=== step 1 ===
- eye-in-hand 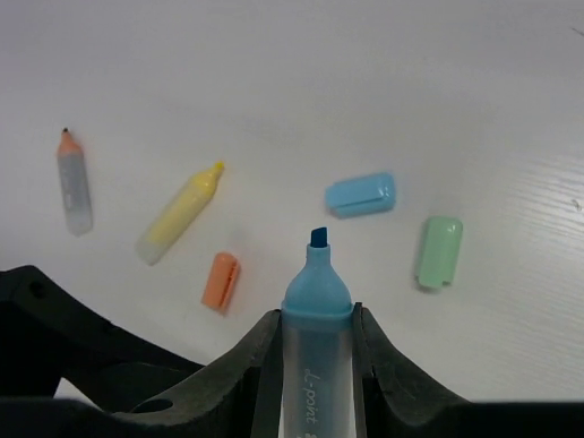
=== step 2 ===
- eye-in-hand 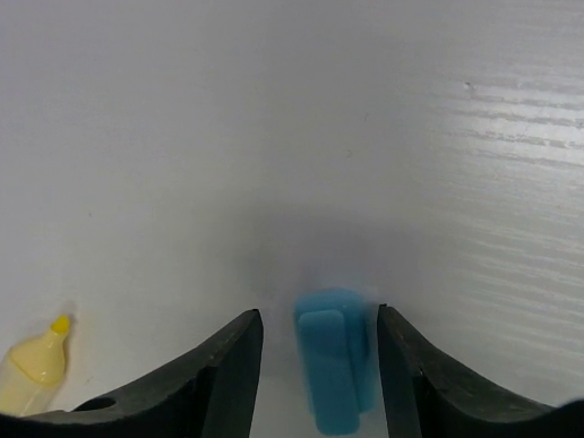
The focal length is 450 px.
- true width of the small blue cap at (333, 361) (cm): 2.3
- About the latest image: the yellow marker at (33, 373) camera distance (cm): 17.2
